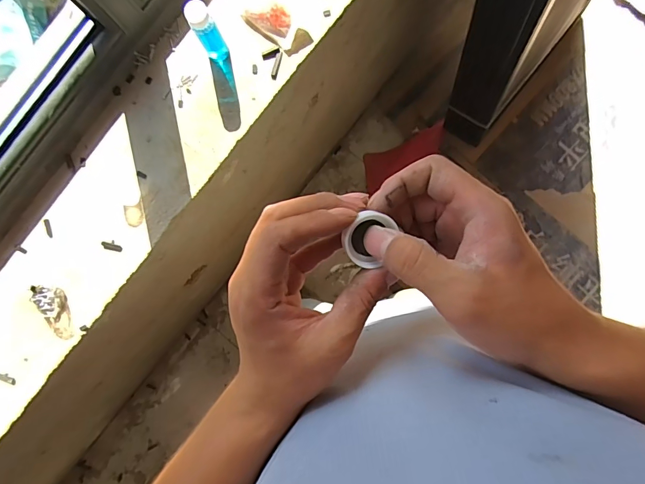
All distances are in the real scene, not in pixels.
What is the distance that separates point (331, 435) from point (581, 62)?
1.552m

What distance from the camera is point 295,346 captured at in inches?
8.83

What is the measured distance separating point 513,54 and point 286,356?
91.9 cm

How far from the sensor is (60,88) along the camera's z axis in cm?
58.6

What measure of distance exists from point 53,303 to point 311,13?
631mm

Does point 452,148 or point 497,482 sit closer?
point 497,482

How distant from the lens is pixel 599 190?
4.337 feet

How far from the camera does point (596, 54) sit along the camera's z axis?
1.320 metres

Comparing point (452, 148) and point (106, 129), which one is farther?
point (452, 148)

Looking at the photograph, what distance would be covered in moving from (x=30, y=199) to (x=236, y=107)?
38.3cm

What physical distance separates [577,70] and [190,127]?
1314 millimetres

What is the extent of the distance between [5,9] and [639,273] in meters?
2.308

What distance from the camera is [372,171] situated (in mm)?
1376

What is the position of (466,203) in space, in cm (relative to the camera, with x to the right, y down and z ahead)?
(7.8, -2.1, 21.7)

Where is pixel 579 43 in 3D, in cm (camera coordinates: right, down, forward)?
(82.9, -64.0, 131.6)

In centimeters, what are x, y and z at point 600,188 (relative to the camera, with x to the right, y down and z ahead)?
(90.8, -17.5, 132.1)

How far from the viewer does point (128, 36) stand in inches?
23.77

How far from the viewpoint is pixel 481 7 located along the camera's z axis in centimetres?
81.7

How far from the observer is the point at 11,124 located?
57.1cm

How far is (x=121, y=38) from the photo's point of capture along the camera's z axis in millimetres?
601

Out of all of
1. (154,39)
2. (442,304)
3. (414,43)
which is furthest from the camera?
(414,43)

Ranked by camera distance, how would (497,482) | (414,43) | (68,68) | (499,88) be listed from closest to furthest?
(497,482), (68,68), (499,88), (414,43)
